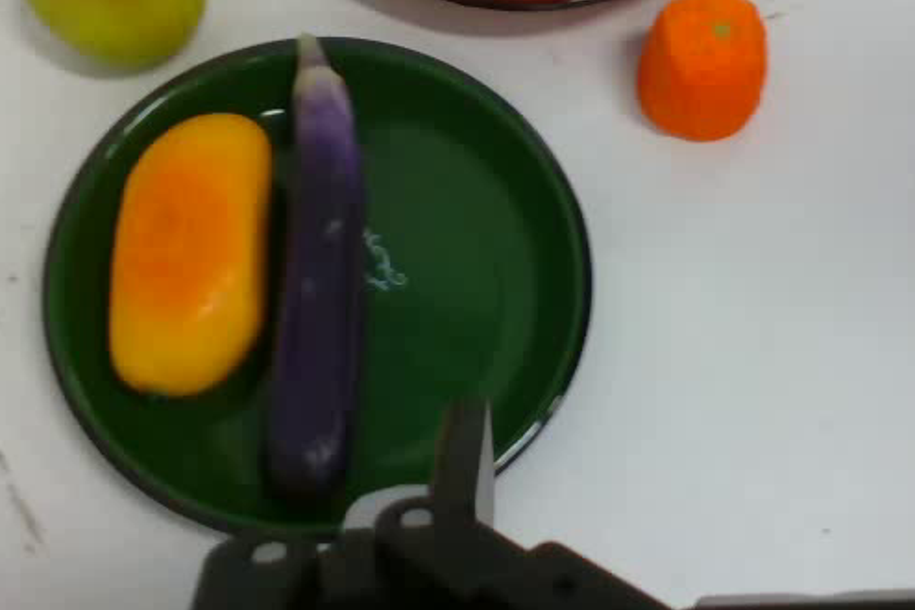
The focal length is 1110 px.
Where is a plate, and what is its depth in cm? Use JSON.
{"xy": [470, 274], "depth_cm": 49.2}
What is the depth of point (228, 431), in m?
0.458
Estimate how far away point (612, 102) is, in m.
0.532
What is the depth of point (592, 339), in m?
0.493
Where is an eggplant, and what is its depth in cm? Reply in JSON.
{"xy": [322, 274], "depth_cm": 44.6}
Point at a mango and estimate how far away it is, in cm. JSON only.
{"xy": [189, 257], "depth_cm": 43.9}
